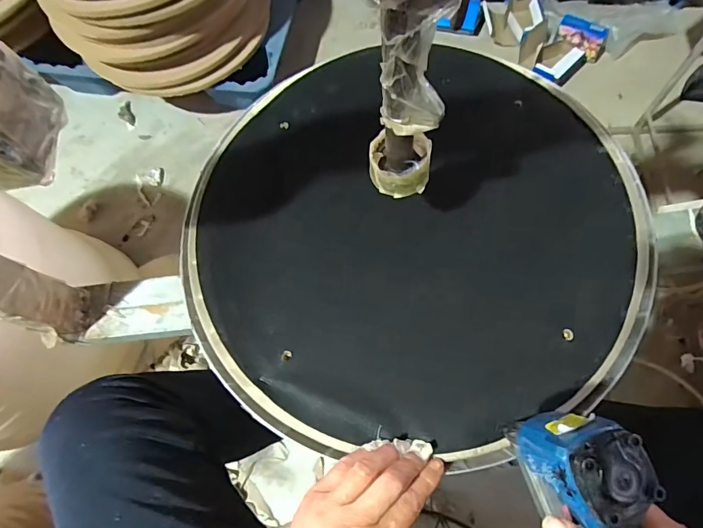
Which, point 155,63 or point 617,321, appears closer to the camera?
point 617,321

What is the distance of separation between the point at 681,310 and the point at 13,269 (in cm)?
117.9

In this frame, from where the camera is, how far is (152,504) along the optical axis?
1.316 feet

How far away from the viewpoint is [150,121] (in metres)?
1.329

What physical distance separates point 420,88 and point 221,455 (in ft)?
1.409

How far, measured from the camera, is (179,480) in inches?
16.89

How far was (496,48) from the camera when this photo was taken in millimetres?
1255

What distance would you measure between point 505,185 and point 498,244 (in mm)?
66

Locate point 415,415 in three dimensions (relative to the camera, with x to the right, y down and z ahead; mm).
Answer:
(61, 141, 395)

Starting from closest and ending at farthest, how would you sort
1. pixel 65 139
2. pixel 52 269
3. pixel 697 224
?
pixel 697 224, pixel 52 269, pixel 65 139

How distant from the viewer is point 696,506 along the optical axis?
413 millimetres

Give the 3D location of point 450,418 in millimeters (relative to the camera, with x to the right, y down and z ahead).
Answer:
(92, 143, 392)

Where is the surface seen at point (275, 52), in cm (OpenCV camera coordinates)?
(-19.5, -54.8, 117.3)

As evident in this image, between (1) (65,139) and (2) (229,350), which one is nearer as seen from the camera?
(2) (229,350)

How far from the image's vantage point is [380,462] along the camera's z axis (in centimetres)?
34.6

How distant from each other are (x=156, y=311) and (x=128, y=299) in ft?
0.166

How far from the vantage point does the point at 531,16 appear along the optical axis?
1247 mm

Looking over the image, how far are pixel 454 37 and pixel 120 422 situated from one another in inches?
49.80

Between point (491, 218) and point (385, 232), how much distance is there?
112 millimetres

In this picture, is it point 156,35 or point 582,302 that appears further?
point 156,35

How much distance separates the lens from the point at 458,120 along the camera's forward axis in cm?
48.8

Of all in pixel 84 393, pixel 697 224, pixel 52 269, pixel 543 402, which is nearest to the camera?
pixel 543 402

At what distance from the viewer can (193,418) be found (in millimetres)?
469
